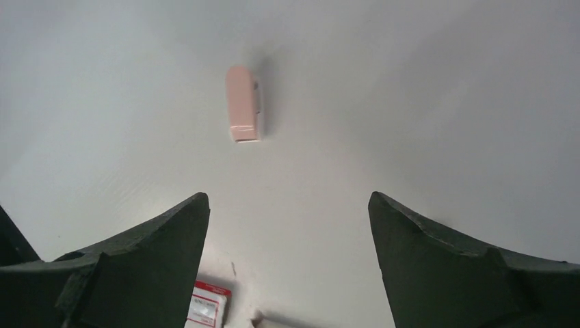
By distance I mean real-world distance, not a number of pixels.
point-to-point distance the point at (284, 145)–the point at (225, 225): 9.6 centimetres
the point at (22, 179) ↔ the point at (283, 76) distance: 30.3 centimetres
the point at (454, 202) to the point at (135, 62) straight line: 34.2 centimetres
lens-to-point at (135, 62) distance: 30.7 centimetres
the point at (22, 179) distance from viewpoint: 31.6 centimetres
